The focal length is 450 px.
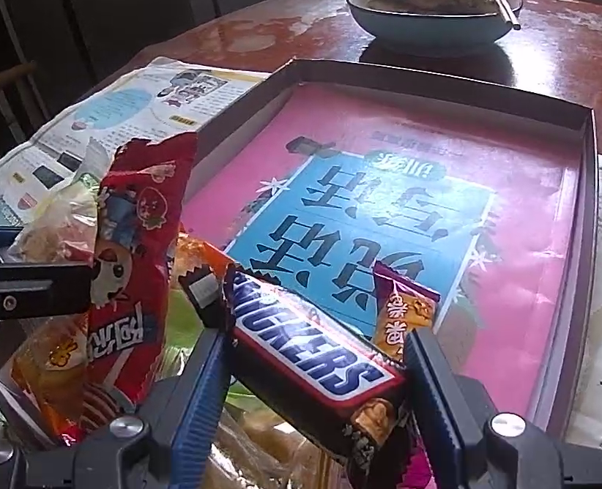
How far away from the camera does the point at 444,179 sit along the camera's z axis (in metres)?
0.25

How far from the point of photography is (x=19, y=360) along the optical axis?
0.15m

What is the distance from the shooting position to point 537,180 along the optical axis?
0.766ft

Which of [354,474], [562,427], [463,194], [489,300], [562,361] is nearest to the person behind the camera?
[354,474]

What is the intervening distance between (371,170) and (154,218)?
0.527ft

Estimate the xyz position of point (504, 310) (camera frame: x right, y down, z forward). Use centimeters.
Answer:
(8.9, 3.0, 18.2)

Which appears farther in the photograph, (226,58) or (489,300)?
(226,58)

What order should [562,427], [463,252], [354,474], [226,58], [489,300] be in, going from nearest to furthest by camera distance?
1. [354,474]
2. [562,427]
3. [489,300]
4. [463,252]
5. [226,58]

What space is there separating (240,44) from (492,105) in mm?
349

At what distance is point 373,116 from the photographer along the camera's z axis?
30.3cm

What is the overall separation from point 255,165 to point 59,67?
4.270 feet

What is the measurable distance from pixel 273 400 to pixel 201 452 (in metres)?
0.03

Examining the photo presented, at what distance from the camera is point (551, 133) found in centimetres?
25.4

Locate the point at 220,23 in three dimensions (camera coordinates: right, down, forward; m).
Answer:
(-0.123, -0.326, 0.601)

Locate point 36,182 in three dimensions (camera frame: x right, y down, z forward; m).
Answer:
(-0.235, -0.052, 0.348)

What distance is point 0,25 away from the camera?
122.5 centimetres

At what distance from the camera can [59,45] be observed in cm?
114.4

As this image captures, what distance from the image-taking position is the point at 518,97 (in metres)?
0.26

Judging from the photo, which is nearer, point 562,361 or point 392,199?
point 562,361

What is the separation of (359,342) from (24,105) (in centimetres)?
121.2

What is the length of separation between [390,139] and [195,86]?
239 mm

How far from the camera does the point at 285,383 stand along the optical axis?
4.15 inches

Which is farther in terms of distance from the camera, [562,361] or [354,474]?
[562,361]
